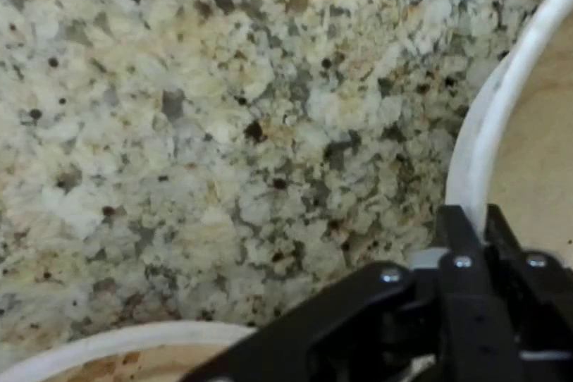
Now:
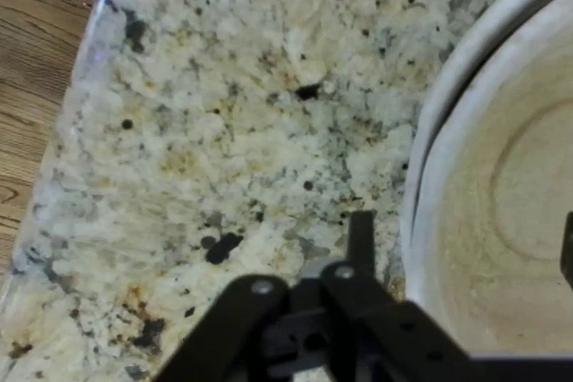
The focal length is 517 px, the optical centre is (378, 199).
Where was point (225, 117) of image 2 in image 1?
out of view
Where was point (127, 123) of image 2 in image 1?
out of view
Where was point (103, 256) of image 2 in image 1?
out of view
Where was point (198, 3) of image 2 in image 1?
out of view
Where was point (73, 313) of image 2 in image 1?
out of view
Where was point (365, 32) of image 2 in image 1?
out of view
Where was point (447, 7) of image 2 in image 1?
[89, 289]
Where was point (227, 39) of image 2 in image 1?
out of view
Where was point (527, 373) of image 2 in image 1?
on the gripper
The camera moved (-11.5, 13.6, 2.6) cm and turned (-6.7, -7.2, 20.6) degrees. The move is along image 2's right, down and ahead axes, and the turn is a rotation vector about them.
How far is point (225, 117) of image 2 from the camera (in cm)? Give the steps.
In image 1: out of view, so can't triangulate
Depth by eye ≈ 20.9 cm
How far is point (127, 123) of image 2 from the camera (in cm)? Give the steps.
In image 1: out of view, so can't triangulate
Depth by eye ≈ 19.7 cm
